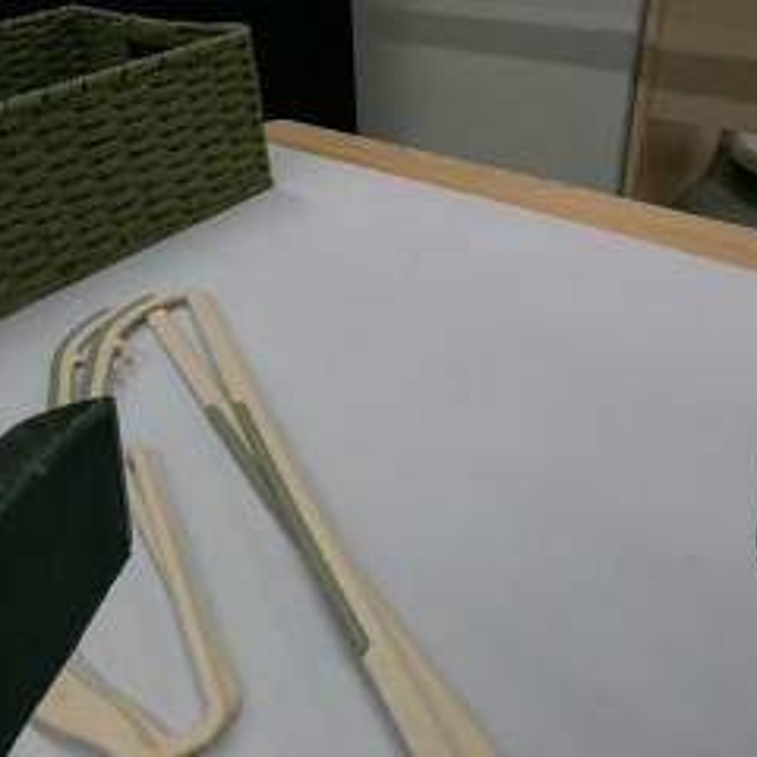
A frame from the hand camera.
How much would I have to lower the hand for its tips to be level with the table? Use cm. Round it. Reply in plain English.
The tips are 15cm up.
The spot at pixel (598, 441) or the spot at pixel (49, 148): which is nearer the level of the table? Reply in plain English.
The spot at pixel (598, 441) is lower.
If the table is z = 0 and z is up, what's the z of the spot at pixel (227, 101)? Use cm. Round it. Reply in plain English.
It's 8cm up.
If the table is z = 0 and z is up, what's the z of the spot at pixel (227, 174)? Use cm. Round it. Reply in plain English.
Its height is 3cm.
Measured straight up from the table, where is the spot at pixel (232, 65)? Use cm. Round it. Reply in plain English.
It's 10cm up.
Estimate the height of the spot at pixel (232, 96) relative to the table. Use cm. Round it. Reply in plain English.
It's 8cm up.
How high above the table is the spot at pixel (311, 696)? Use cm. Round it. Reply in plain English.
Its height is 0cm.
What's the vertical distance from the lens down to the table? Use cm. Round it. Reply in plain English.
The camera is at 22cm.
